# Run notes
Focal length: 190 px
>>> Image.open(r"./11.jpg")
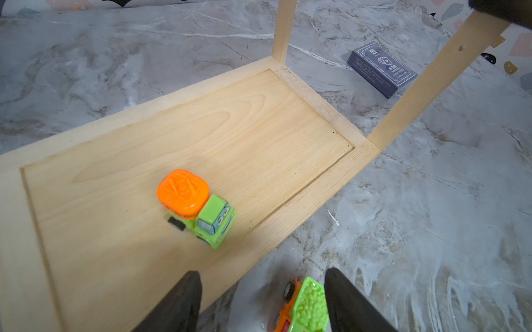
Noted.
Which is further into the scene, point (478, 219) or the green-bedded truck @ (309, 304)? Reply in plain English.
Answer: Point (478, 219) lies farther out.
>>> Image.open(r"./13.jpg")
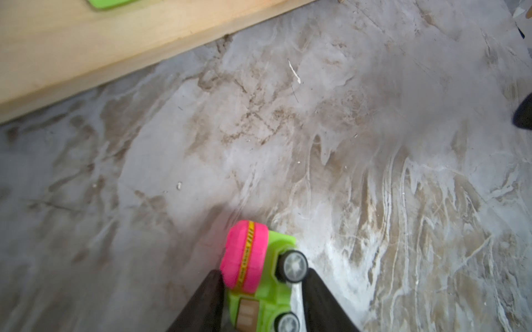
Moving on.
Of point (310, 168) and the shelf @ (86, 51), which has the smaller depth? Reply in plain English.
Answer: The shelf @ (86, 51) is nearer the lens.
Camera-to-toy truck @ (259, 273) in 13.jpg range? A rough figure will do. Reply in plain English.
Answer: I'd say 3 inches.
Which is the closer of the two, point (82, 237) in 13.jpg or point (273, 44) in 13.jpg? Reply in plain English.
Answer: Point (82, 237) in 13.jpg, it seems.
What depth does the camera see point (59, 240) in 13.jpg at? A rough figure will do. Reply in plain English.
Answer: That's 3 inches.
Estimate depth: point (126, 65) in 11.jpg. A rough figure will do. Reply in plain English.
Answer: 9 inches or so.
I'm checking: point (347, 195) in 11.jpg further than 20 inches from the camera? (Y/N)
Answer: N
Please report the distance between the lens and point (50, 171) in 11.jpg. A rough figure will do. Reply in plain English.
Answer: Close to 6 inches.
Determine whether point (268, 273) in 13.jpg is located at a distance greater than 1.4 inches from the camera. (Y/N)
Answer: Y
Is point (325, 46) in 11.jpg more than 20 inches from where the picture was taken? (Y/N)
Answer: N
